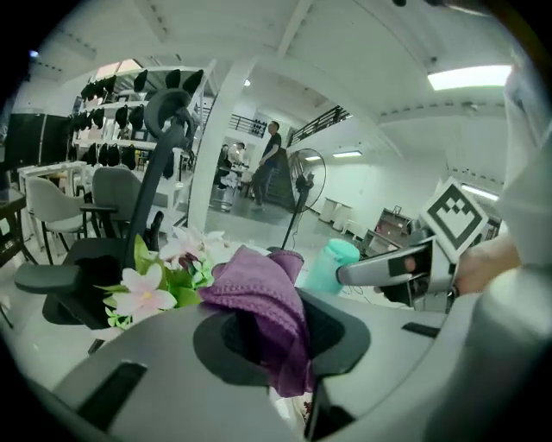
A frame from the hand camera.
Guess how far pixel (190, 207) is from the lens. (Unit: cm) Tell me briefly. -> Roughly 158 cm.
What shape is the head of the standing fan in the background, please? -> Round, like a circle.
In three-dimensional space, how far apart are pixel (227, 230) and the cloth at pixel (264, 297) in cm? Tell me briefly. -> Roughly 212 cm in a straight line.
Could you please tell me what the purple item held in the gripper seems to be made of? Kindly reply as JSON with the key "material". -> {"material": "fabric"}
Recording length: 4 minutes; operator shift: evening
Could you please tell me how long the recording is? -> The recording is 4 minutes long.
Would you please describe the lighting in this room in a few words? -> Bright, with white overhead lights.
